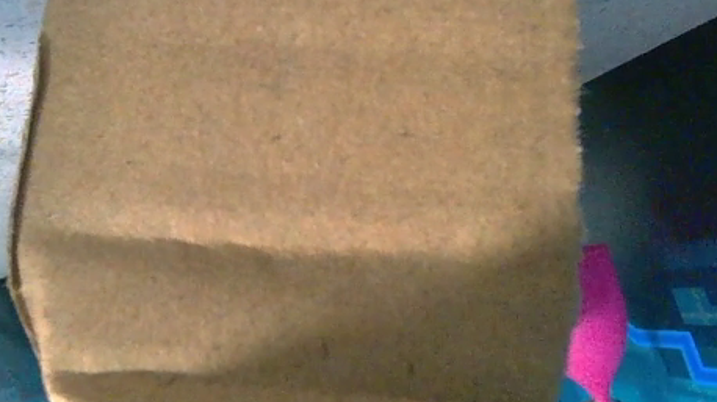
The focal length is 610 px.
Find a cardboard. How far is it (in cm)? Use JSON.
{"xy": [299, 197], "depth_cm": 5.5}
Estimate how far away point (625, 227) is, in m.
0.581
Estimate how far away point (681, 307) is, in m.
0.543
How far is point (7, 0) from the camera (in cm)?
16.0
